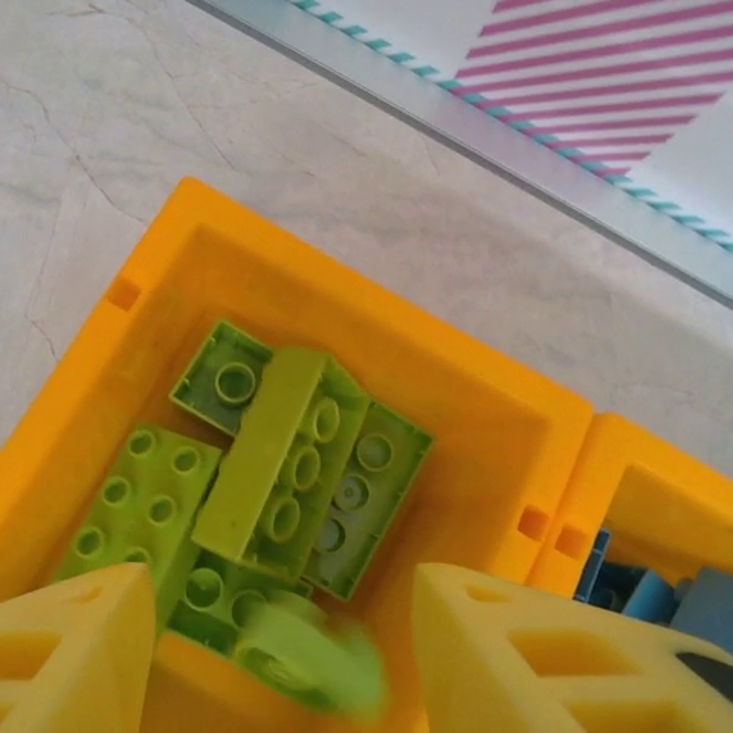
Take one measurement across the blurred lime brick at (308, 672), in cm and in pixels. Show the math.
Actual size ≈ 2.5 cm
Edges: (295, 700), (332, 625)
Apparent size = sqrt((332 - 295)^2 + (700 - 625)^2) = 84 px
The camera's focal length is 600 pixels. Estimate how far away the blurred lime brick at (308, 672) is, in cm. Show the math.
Depth = focal length * actual size / apparent size = 600 * 2.5 / 84 = 17.9 cm
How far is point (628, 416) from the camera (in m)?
0.233
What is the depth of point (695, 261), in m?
0.268
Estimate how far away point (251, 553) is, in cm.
17.8
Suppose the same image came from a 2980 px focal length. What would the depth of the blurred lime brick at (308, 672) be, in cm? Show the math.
Depth = focal length * actual size / apparent size = 2980 * 2.5 / 84 = 88.7 cm
